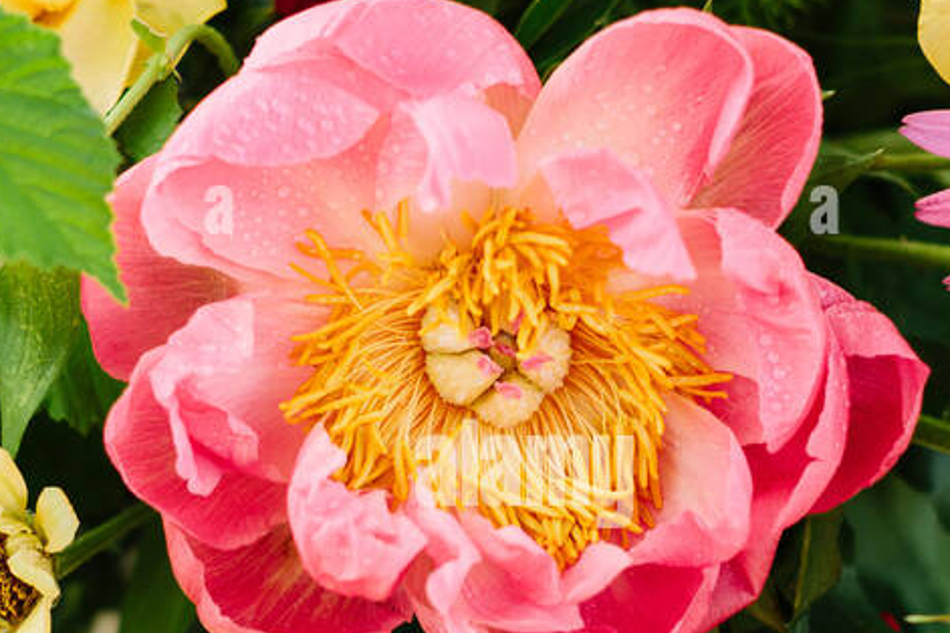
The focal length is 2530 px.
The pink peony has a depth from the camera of 44.8 cm.
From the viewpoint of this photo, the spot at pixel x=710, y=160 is 42.3 cm away.
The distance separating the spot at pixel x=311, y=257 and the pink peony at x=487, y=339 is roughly 3.5 cm.
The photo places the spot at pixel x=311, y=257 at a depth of 43.7 cm.
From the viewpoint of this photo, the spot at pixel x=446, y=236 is 44.4 cm away.
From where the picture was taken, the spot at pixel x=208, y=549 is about 43.7 cm away.
